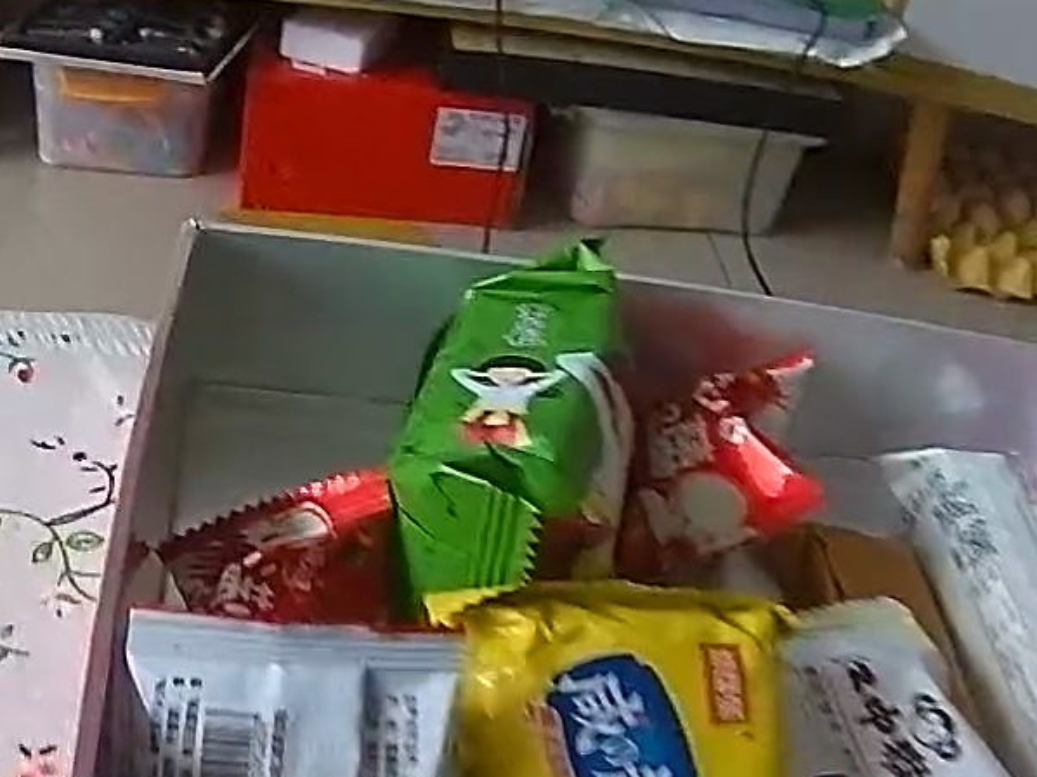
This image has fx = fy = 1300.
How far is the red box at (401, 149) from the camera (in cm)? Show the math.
True size: about 22.8 cm
Edge pixels: (241, 132), (529, 164)
Size in the image = sqrt((529 - 241)^2 + (164 - 132)^2) = 290 px
Distance from the camera = focal length * true size / size in the image = 1300 * 22.8 / 290 = 102.2 cm
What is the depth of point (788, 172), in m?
1.06
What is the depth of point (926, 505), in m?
0.31
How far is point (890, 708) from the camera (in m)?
0.23
